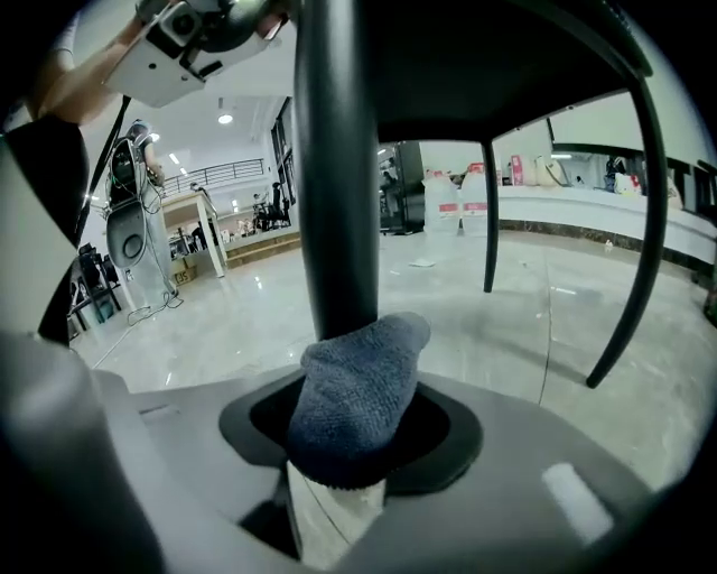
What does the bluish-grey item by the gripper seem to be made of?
It seems to be made of a soft, fuzzy fabric.
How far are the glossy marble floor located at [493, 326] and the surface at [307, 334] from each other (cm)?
Around 38.2 cm.
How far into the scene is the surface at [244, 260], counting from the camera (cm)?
It's 156.4 cm away.
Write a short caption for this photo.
Gripper camera view beneath black furniture
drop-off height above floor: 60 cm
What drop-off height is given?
The drop-off height given is 60 cm above the floor.
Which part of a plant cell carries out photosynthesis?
The chloroplast
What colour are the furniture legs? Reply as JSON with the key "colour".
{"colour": "black"}
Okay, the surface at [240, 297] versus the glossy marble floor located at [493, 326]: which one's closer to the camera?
I'd say the glossy marble floor located at [493, 326].
